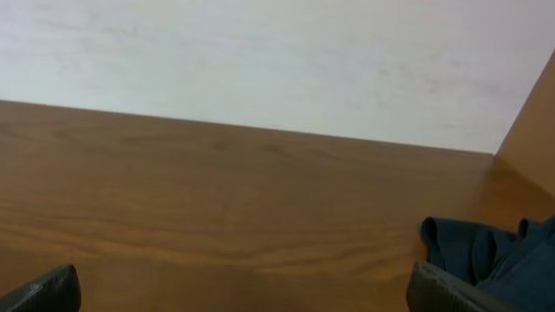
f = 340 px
For alignment with the navy garment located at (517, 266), what lateral step should the arm take? (in centimetres) 25.9 cm to the right
fingertips to the navy garment, forward component along the approach axis only? (in centimetres) Roughly 17.5 cm
